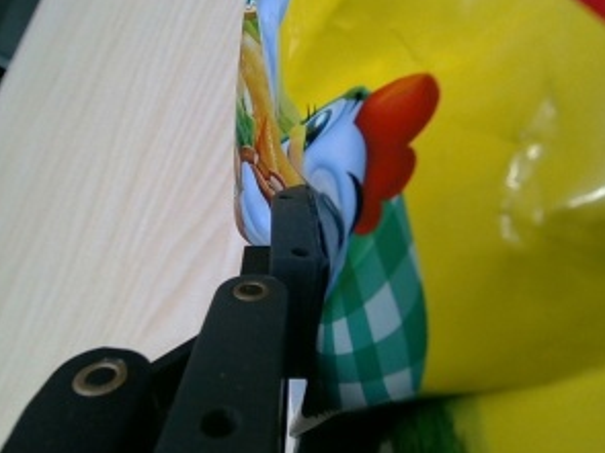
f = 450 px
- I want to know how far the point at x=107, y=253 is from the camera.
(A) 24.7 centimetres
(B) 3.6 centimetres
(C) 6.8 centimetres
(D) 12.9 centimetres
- A
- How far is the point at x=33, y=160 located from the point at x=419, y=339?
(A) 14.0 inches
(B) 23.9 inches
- A
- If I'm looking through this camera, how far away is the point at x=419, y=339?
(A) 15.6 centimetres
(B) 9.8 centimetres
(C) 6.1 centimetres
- C
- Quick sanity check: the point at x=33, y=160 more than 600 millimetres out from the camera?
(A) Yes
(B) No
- B
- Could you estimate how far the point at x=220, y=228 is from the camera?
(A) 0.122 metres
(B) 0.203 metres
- B
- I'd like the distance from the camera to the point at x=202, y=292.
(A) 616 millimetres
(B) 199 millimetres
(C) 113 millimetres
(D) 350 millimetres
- B
